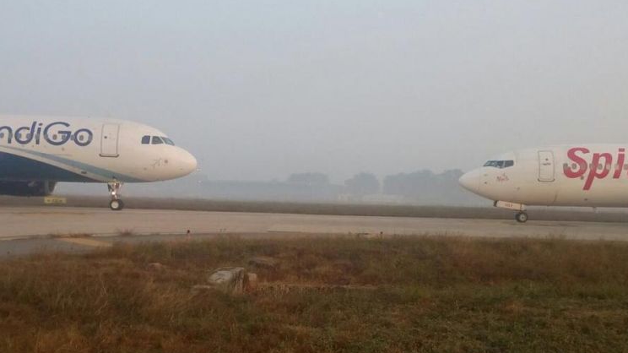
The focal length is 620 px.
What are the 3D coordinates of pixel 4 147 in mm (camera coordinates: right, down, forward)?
(-14344, -1350, 28494)

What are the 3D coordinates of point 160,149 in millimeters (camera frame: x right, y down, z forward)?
(-7267, -1301, 29190)

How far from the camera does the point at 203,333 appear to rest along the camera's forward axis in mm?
6813

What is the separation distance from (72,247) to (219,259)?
12.8ft

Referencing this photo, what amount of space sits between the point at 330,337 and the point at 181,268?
5.89 meters

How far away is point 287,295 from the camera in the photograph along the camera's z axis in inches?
355

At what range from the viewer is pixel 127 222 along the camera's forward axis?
2111cm

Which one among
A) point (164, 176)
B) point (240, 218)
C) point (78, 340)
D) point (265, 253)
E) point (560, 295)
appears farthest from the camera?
point (164, 176)

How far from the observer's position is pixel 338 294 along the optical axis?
9439 mm

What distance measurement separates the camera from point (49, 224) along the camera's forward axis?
19.6 metres

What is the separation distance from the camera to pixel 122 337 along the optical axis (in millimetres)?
6473

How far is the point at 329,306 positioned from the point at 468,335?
2.04m

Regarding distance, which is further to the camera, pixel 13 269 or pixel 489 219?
pixel 489 219

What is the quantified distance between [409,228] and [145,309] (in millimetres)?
15140

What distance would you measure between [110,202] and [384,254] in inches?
704

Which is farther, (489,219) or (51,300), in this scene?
(489,219)

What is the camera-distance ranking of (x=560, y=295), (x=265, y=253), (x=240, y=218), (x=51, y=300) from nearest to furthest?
(x=51, y=300) < (x=560, y=295) < (x=265, y=253) < (x=240, y=218)

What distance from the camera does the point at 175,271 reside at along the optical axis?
11220 mm

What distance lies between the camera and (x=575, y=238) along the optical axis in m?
18.4

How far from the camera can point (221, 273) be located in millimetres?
10311

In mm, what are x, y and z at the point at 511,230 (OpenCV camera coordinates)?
(6709, 1854, 21029)

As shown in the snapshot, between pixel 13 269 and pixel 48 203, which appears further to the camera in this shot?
pixel 48 203

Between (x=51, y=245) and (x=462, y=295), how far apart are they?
10.1m
